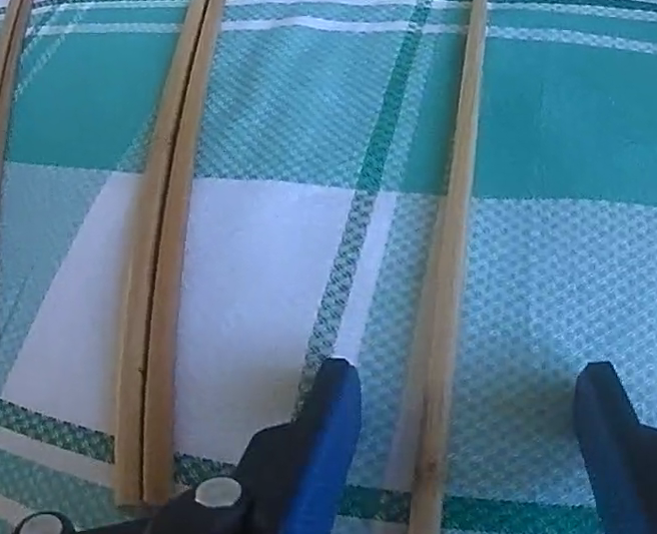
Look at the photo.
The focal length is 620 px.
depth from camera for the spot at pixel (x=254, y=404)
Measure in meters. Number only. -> 0.132
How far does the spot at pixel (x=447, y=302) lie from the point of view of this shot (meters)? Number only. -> 0.138
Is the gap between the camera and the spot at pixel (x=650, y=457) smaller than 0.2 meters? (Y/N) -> Y
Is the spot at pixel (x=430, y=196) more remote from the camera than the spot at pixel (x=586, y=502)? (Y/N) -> Y
